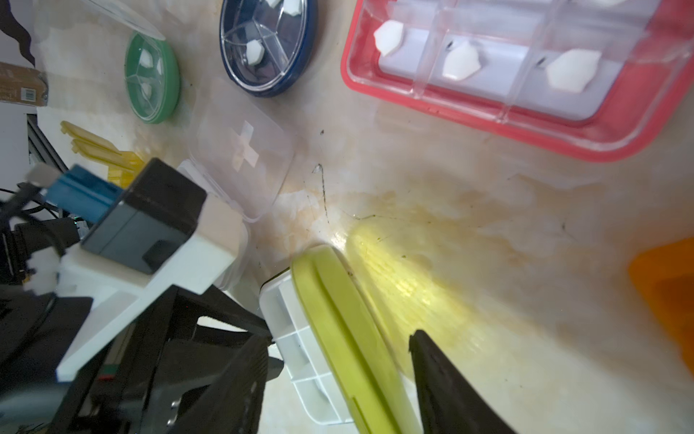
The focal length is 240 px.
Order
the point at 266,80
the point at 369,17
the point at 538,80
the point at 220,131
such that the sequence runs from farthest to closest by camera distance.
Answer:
the point at 220,131 → the point at 266,80 → the point at 369,17 → the point at 538,80

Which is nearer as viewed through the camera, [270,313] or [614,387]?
[614,387]

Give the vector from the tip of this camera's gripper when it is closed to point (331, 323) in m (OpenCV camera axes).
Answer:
(-0.005, 0.004, 0.033)

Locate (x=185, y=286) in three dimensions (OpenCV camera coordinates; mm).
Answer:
(-65, 30, 103)

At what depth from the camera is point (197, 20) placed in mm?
194

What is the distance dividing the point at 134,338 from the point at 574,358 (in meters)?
0.21

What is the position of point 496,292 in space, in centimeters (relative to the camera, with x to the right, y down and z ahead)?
(7.5, 3.6, 11.6)

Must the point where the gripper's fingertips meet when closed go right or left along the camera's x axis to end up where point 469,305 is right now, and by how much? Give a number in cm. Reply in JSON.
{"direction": "right", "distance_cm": 6.5}

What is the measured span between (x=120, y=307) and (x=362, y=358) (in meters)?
0.11

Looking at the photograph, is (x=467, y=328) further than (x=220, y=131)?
No

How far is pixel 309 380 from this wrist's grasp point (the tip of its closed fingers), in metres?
0.08

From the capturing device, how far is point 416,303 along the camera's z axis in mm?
136

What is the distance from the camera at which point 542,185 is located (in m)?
0.10

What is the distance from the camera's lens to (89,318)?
104 mm

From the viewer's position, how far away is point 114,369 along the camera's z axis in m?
0.11

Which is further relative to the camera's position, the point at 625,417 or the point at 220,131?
the point at 220,131

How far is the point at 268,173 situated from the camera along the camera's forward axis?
0.18 meters

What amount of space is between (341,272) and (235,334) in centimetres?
10.5

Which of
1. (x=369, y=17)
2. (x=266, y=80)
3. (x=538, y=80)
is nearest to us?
(x=538, y=80)

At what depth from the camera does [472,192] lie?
116mm

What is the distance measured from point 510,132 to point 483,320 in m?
0.08

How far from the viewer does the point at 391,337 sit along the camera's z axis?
0.14m

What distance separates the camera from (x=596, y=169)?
0.310 feet

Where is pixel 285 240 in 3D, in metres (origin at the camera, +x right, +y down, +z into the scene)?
(-0.040, 0.020, 0.177)

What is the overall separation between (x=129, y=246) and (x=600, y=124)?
0.17 metres

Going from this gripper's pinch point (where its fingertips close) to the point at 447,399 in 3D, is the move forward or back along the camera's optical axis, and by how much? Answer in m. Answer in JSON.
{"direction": "back", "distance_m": 0.026}

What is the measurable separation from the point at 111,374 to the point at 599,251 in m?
0.21
